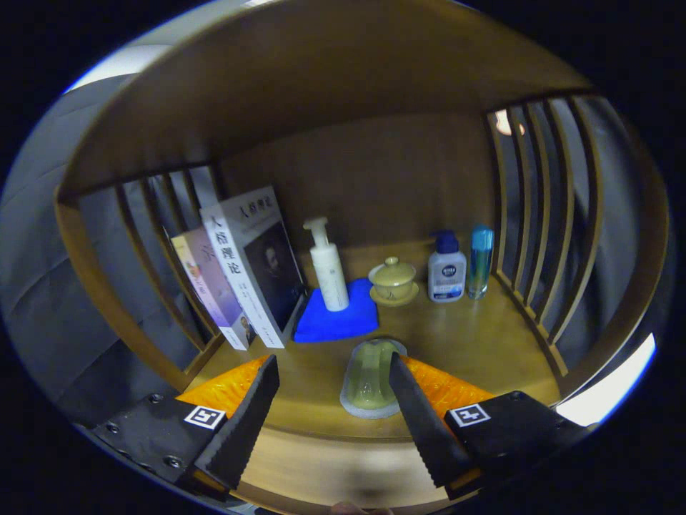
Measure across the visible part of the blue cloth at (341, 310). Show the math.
Physical size: about 12.7 cm
Edges: (300, 319), (375, 304)
Apparent size = sqrt((375 - 300)^2 + (319 - 304)^2) = 76 px
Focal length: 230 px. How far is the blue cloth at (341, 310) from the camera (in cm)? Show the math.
Distance = focal length * physical size / apparent size = 230 * 12.7 / 76 = 38.4 cm
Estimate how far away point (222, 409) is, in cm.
7.2
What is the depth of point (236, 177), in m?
0.42
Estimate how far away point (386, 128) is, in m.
0.33
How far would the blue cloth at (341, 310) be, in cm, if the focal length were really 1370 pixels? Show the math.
Distance = focal length * physical size / apparent size = 1370 * 12.7 / 76 = 228.9 cm
